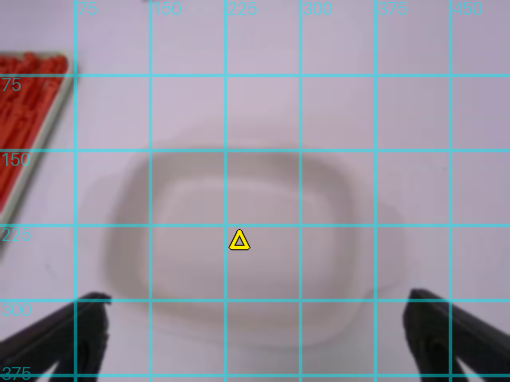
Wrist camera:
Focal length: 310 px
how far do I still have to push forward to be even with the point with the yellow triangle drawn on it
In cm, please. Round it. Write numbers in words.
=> fifteen centimetres
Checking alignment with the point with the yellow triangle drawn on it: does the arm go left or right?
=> left
